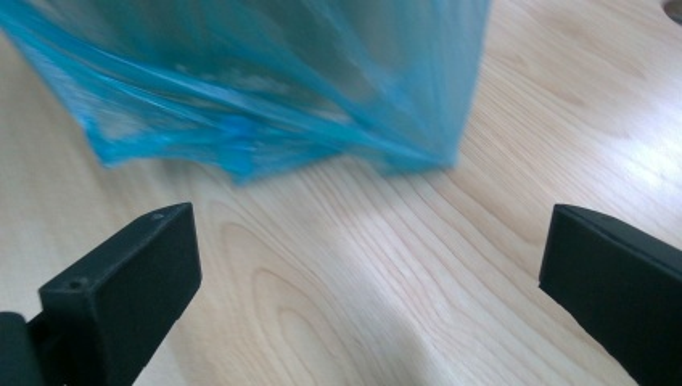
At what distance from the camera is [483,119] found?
0.217 metres

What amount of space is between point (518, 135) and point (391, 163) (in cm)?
8.3

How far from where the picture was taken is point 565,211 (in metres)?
0.079

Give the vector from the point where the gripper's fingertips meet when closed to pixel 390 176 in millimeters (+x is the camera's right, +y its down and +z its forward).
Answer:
(19, -18, 81)

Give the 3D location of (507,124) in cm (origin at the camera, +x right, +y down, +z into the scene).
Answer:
(10.5, -4.3, 21.6)

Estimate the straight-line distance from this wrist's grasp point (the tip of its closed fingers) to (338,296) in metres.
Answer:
0.063

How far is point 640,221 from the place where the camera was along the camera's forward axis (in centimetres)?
18.7

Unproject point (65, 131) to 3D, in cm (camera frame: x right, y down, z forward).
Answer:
(-16.0, -3.7, 20.2)

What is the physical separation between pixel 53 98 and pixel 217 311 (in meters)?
0.175

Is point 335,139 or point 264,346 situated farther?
point 335,139

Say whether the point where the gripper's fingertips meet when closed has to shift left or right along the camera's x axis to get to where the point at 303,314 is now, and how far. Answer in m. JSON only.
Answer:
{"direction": "left", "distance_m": 0.025}

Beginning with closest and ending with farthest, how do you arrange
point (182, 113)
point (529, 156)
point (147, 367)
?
point (147, 367)
point (182, 113)
point (529, 156)

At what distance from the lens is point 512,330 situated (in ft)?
0.514

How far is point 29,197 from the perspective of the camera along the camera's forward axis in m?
0.180

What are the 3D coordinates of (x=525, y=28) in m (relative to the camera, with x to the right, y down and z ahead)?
(0.142, -0.127, 0.264)

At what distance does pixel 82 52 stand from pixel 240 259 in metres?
0.117

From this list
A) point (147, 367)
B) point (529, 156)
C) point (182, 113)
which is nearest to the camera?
point (147, 367)

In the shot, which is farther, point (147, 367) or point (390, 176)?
point (390, 176)

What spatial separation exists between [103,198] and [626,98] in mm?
327

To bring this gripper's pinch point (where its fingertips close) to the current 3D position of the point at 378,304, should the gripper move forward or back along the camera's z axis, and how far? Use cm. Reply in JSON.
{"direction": "forward", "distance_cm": 4.8}

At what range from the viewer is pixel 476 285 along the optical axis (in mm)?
166

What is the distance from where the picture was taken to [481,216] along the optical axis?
7.24 inches

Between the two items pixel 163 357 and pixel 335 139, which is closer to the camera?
pixel 163 357

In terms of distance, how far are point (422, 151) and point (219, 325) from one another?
0.137 metres

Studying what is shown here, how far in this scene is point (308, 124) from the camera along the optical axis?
0.605 feet

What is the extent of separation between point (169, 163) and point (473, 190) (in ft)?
0.554

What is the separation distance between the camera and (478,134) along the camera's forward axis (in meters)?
0.211
